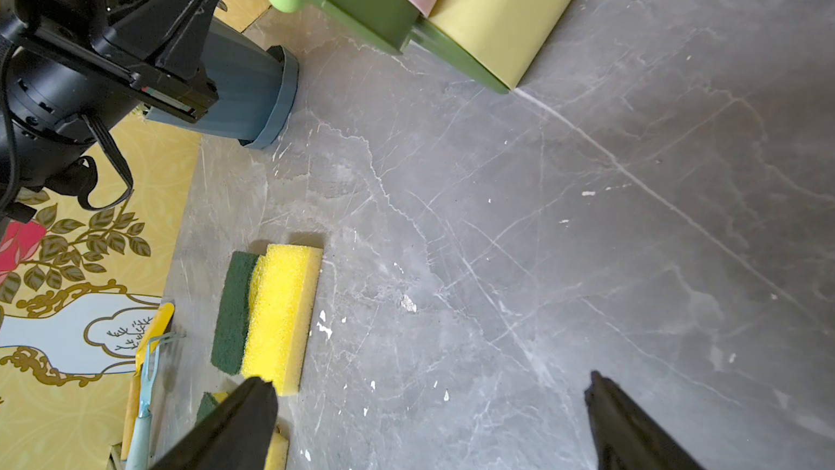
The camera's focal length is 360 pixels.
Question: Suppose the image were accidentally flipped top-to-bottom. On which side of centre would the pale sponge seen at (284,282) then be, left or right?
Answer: left

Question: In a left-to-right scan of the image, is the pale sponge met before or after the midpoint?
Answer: before

